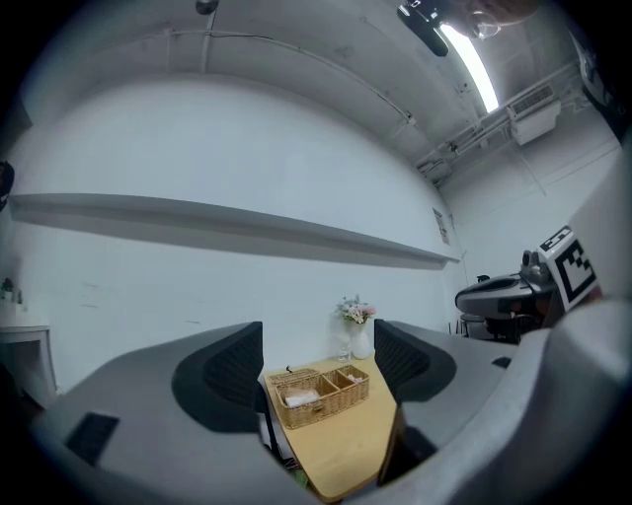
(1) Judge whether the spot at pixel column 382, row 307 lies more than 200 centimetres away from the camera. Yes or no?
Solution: No.
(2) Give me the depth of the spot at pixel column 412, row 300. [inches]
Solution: 49.2 inches.
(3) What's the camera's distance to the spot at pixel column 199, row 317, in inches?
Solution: 21.0 inches.
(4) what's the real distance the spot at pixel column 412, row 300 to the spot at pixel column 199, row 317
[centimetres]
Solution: 161.3 centimetres.
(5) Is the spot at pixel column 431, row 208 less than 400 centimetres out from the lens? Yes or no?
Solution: Yes.
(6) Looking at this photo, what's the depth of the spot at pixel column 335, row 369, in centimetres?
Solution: 48.1 centimetres.
